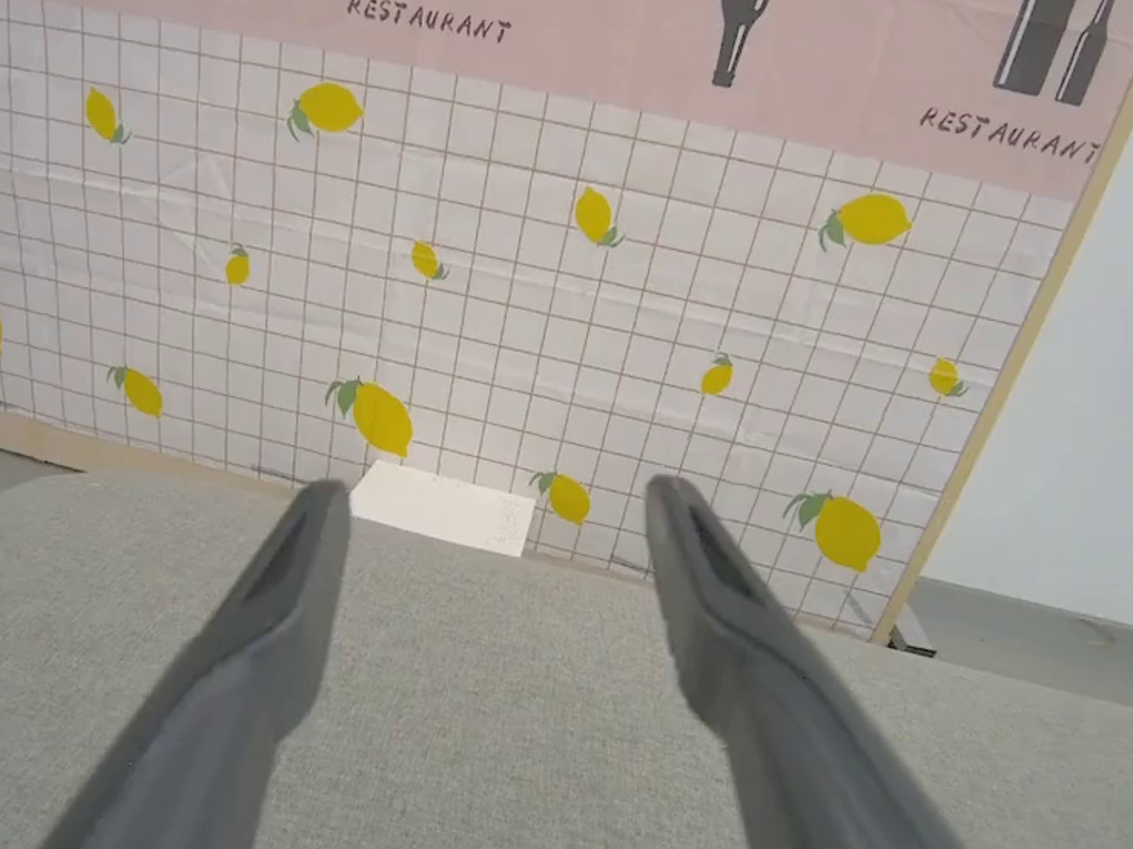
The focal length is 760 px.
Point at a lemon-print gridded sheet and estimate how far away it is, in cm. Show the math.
Location: (539, 352)
Endpoints: (437, 472), (520, 89)
Apparent size = sqrt((520 - 437)**2 + (472 - 89)**2) = 392 px
True size ~ 47.0 cm
Distance = focal length * true size / apparent size = 760 * 47.0 / 392 = 91.1 cm
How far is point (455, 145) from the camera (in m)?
0.835
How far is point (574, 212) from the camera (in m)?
0.841
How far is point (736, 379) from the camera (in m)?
0.878
